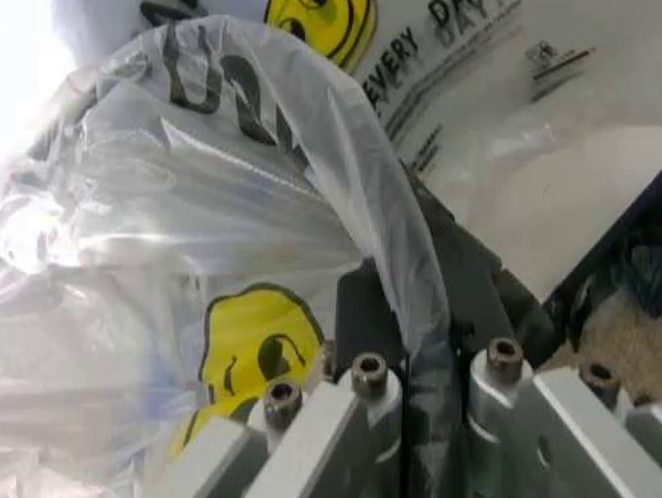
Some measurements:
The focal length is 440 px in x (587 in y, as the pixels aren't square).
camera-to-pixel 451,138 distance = 33.6 centimeters
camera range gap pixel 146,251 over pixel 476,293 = 6.1 centimeters
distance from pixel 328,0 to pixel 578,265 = 31.8 centimeters
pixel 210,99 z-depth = 15.2 centimeters
